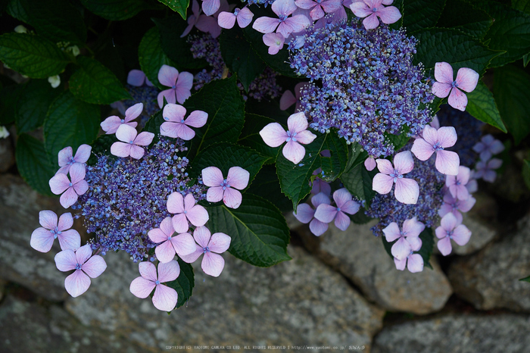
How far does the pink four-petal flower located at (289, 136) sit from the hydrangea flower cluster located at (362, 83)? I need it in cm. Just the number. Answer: 5.4
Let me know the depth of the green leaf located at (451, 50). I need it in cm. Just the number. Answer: 38.1
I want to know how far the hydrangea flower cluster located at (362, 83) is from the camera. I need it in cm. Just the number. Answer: 34.9
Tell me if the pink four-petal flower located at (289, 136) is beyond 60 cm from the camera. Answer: no
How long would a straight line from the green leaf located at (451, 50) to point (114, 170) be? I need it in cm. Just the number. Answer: 23.2
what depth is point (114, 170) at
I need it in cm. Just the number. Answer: 36.2
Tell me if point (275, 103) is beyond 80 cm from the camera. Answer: no
